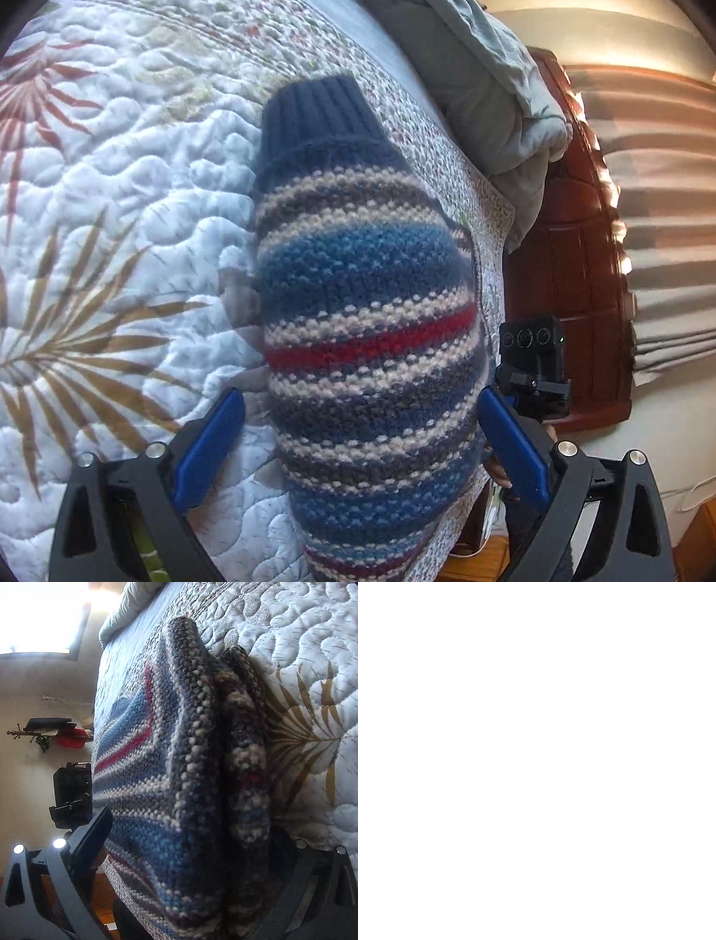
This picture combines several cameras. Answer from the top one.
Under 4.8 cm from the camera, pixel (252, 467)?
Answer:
nope
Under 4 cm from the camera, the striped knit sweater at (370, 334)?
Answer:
nope
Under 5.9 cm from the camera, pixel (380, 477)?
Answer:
nope
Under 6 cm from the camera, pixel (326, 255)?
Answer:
nope
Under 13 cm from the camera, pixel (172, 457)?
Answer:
yep
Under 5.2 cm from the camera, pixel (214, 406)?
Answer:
nope
